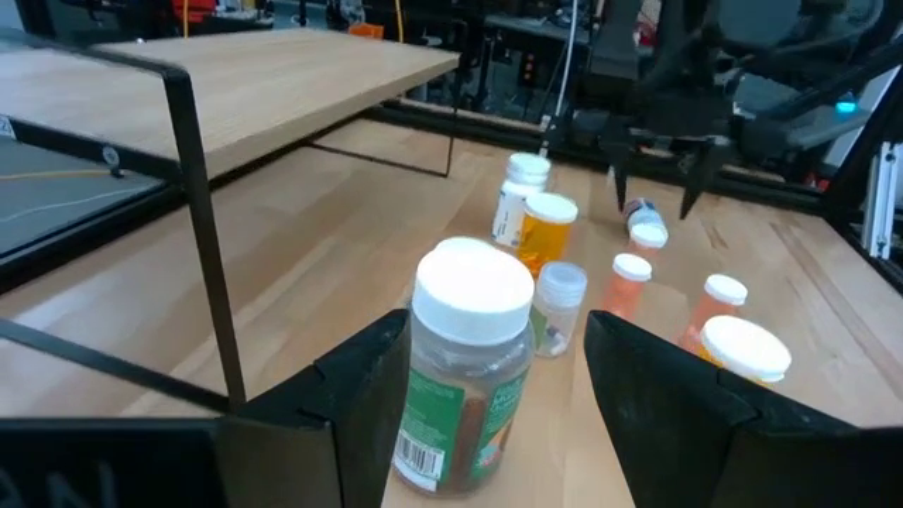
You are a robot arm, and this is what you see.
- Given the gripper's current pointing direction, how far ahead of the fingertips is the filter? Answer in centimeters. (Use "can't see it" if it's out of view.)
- can't see it
